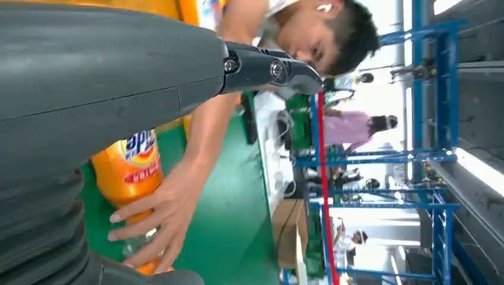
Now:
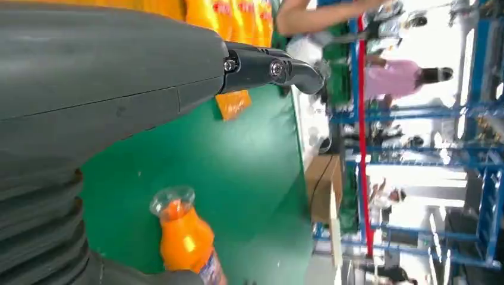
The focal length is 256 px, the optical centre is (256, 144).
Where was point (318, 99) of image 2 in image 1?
[282, 145]
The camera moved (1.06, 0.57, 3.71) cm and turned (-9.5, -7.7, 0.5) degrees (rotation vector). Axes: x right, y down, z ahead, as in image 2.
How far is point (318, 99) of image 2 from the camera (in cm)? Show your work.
Same point in image 1: (282, 145)
Lens distortion: small
Without the rotation = (282, 145) rotated by (9.5, 7.7, -0.5) degrees = (318, 101)
Disparity in y = 101 − 99 = 2 px, too small to triangulate
Depth ≈ 96.2 cm
